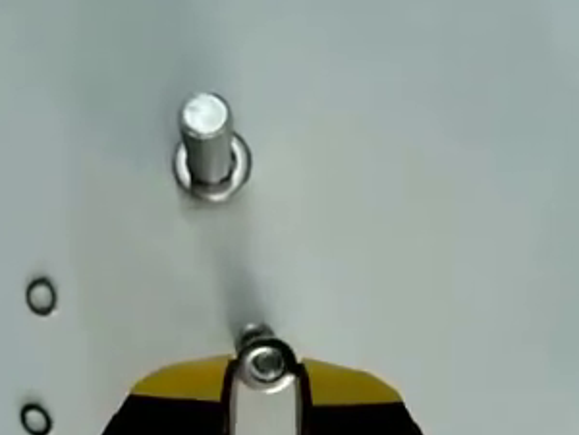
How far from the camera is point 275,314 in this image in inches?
7.38

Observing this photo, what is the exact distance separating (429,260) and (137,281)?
14.5cm

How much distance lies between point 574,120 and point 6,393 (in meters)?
0.398

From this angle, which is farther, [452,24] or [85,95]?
[452,24]

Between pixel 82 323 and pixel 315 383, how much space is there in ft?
0.416

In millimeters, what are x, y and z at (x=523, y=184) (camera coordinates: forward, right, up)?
(225, 146, 17)

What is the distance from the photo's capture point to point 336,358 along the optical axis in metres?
0.187

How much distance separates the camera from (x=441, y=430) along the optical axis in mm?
185

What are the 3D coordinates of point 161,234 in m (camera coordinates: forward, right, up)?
(0.187, -0.060, -0.009)

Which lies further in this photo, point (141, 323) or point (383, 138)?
point (383, 138)

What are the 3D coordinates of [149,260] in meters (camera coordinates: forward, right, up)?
(0.184, -0.065, -0.021)

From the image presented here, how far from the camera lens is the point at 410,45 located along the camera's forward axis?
0.235 m

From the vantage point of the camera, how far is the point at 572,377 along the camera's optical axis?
0.203 metres

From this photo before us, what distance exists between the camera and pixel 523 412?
19.4 cm

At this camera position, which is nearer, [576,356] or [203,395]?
[203,395]

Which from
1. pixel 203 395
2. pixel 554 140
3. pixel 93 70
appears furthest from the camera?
pixel 554 140

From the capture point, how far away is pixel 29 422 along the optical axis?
156mm

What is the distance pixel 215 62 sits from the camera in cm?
21.2

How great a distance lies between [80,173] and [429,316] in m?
0.192

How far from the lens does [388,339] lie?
7.58 inches

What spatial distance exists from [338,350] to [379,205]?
0.075 m

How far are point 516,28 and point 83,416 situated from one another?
37.7cm

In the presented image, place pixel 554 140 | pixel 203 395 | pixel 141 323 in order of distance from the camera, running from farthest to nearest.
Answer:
pixel 554 140 > pixel 141 323 > pixel 203 395
